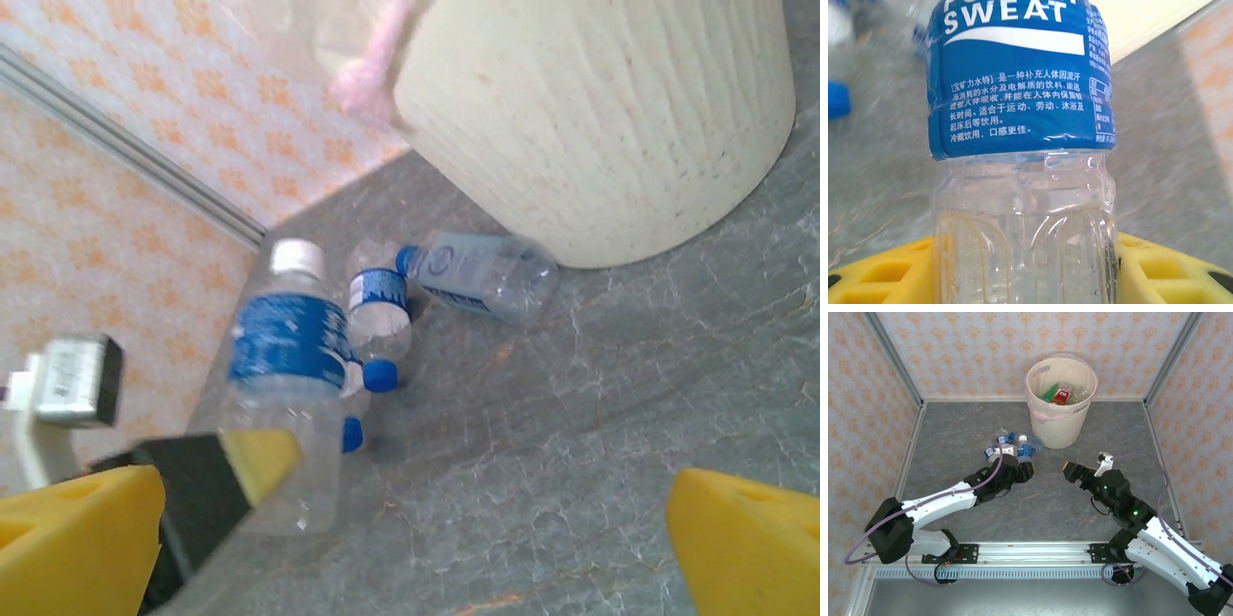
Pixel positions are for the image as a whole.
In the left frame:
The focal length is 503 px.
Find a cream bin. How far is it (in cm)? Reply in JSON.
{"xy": [602, 116], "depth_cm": 25.3}
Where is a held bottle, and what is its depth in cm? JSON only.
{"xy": [288, 372], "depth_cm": 25.7}
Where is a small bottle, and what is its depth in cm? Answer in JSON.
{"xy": [381, 315], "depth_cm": 45.7}
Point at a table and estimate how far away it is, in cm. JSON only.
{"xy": [410, 552], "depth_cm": 35.9}
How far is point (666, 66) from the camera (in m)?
0.24
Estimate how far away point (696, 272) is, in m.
0.32
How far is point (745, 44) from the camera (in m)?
0.26
